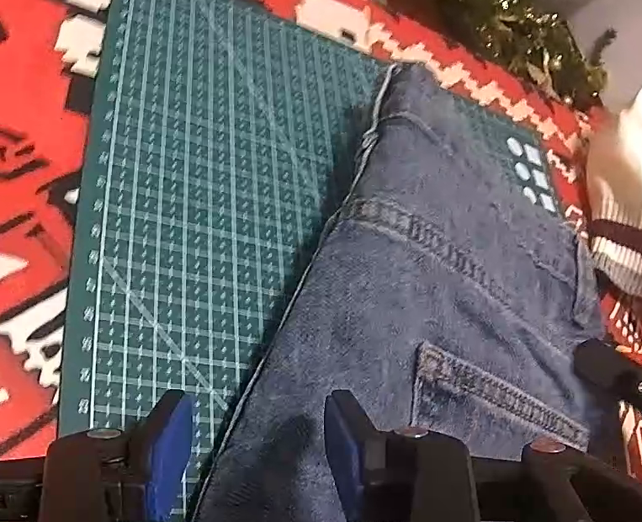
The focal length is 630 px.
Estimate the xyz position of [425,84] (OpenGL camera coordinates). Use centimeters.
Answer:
(4.8, 8.0, -27.5)

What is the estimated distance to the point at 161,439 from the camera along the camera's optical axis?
10.7 cm

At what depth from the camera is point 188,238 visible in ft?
0.731

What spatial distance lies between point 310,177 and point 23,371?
0.149 meters

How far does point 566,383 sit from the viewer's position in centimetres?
27.4

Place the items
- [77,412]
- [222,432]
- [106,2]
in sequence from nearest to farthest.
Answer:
1. [77,412]
2. [222,432]
3. [106,2]

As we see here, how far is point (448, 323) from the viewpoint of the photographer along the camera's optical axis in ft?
0.770

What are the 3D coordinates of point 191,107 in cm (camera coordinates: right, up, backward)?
(-5.3, 6.4, -25.0)

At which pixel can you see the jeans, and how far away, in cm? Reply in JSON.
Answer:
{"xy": [442, 280], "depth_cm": 23.8}

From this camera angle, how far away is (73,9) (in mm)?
239

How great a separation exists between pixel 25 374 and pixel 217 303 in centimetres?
7.3

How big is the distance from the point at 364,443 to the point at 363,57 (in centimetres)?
27.1

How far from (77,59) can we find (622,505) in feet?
0.779

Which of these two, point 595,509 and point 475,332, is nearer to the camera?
point 595,509

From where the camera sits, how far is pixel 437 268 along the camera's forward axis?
0.783 ft

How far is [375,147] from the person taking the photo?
0.812 feet

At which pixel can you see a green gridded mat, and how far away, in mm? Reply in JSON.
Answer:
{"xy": [198, 179], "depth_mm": 236}

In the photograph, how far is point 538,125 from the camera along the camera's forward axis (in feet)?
1.413
